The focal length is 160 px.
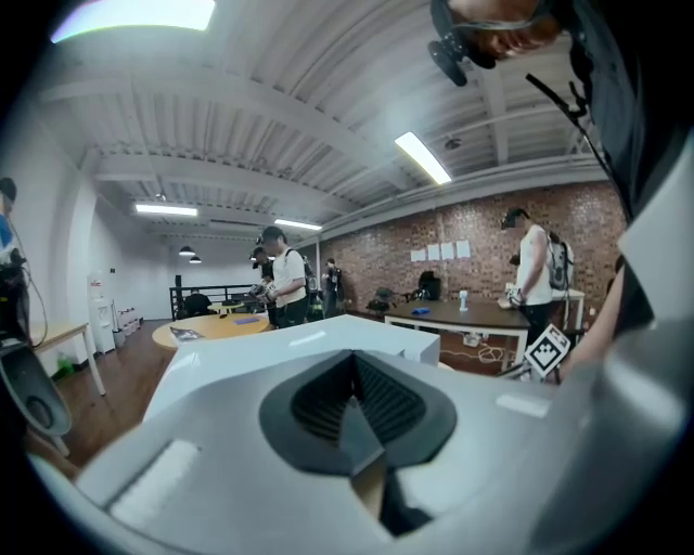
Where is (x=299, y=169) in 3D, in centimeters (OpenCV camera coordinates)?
(-81.4, -174.3, 248.7)

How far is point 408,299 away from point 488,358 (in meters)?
1.670

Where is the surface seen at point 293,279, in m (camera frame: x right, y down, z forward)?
(-0.500, 0.075, 1.470)

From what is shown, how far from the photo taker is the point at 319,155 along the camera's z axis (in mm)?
2184

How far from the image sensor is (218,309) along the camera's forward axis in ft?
6.984

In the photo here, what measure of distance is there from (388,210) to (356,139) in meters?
2.009

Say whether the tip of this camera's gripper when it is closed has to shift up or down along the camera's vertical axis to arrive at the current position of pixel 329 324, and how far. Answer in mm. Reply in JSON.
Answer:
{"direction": "down", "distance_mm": 91}

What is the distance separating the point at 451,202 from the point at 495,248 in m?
1.127

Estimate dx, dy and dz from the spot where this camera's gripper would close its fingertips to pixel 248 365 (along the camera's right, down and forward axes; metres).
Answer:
(-0.158, 0.091, 0.096)

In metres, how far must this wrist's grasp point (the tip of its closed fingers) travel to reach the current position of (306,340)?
0.243

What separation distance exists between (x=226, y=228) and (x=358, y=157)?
3923 mm

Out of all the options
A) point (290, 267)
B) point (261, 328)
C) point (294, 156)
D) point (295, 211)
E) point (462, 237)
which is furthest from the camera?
point (295, 211)

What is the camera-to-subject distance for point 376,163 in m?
2.049

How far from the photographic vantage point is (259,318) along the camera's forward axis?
142.6 centimetres

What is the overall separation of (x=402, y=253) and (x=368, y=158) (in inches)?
79.98

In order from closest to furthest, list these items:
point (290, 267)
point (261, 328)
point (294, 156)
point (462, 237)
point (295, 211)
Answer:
point (261, 328) < point (290, 267) < point (294, 156) < point (462, 237) < point (295, 211)

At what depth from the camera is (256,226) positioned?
4.234 meters

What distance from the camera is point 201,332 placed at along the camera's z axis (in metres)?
0.905

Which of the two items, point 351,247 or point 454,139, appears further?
point 351,247

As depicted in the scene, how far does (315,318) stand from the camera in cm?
172.0

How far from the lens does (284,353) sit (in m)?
0.255

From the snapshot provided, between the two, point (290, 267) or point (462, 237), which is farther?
point (462, 237)

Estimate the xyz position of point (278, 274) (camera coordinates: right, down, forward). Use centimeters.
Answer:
(-68.4, 3.7, 154.4)

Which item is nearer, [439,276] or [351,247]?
[439,276]

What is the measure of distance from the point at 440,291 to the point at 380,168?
7.678 feet

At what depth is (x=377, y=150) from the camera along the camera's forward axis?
81.96 inches

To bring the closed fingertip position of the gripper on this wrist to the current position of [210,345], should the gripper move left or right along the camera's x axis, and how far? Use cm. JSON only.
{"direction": "left", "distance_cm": 28.4}
